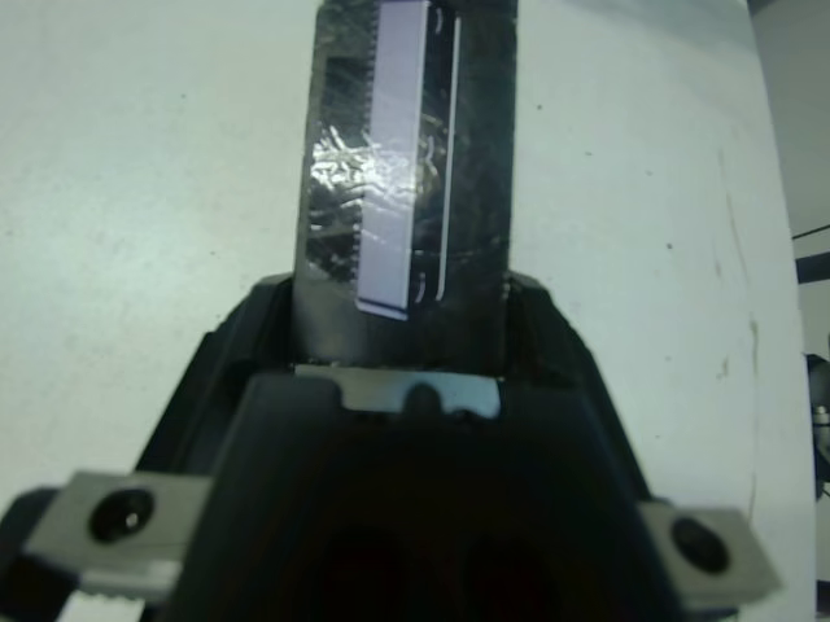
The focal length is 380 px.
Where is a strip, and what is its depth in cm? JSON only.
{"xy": [396, 157], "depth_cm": 10.0}
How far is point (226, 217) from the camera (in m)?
0.132
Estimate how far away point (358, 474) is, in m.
0.046
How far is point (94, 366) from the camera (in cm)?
10.9
